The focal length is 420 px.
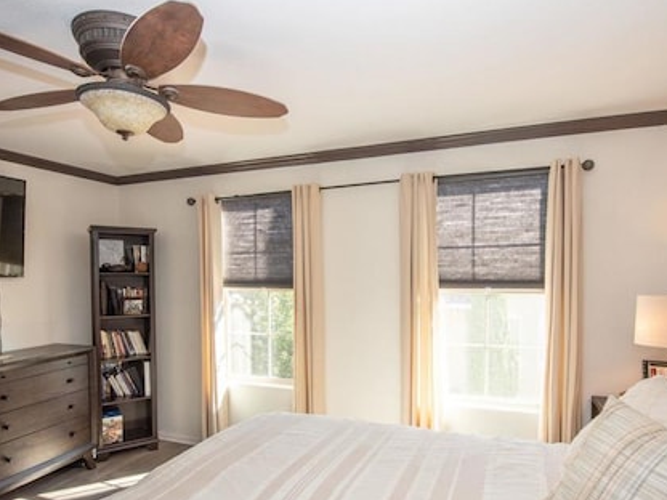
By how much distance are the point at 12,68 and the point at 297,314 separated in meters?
2.19

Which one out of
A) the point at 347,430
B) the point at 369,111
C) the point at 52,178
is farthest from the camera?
the point at 52,178

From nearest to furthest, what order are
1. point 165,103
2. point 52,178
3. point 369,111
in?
point 165,103 → point 369,111 → point 52,178

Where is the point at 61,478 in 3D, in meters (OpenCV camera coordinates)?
(-2.01, 1.71, 3.12)

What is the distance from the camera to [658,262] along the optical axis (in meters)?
2.55

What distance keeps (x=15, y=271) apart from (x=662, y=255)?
15.0 ft

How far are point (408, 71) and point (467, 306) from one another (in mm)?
1705

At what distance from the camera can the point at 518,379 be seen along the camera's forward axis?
2874 millimetres

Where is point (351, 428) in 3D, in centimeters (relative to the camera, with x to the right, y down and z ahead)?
(10, 91, 206)

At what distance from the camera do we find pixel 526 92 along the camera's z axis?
2330 millimetres

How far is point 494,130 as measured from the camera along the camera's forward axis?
288cm

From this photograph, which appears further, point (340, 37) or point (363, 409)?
point (363, 409)

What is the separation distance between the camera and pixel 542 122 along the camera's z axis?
9.06 feet

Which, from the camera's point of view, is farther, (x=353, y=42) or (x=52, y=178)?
(x=52, y=178)

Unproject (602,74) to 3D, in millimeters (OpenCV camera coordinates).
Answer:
(1350, -870, 2121)

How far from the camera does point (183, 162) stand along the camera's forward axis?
377cm

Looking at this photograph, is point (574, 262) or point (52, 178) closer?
point (574, 262)

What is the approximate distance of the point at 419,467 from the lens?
63.7 inches

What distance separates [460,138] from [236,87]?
1.56 m

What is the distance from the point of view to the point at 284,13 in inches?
65.3

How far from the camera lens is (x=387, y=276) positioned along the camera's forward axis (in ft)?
10.4

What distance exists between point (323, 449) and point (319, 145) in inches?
86.8

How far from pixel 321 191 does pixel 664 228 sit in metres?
2.35
